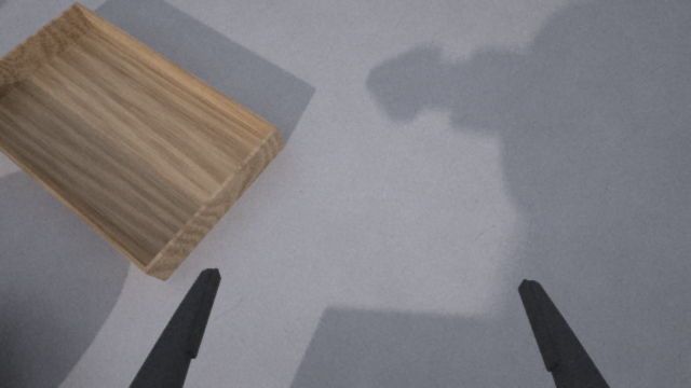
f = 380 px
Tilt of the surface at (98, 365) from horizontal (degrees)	0
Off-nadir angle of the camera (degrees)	23
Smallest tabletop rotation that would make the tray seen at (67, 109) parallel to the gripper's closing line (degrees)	34
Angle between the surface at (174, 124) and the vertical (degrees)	90
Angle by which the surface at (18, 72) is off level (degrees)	90
